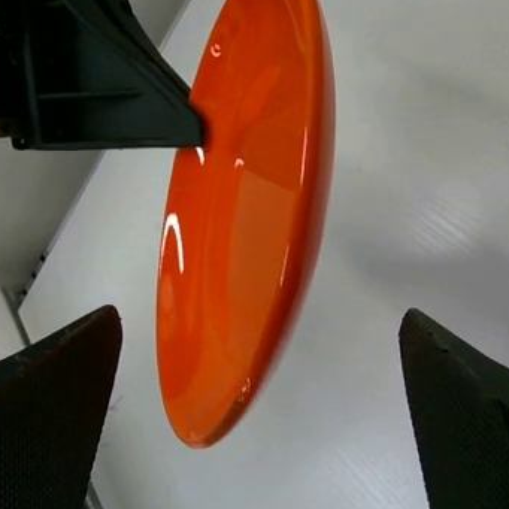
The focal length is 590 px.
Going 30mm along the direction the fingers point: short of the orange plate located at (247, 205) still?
yep

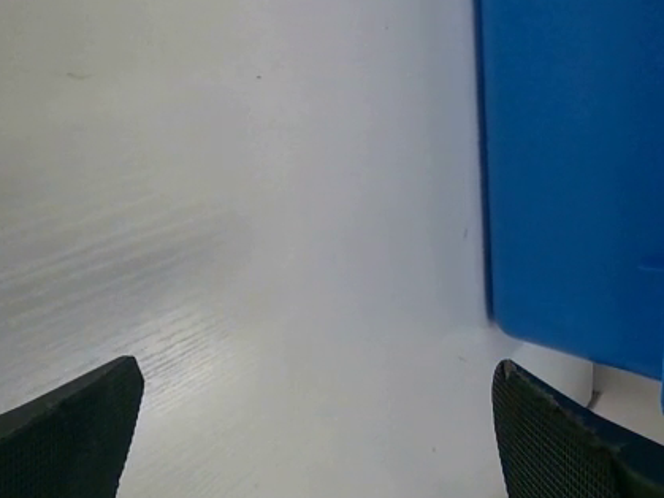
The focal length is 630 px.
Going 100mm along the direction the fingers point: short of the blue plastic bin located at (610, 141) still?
yep

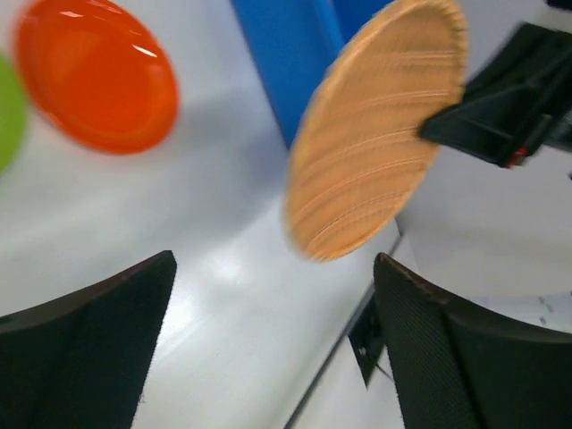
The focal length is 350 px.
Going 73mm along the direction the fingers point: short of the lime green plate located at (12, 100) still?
yep

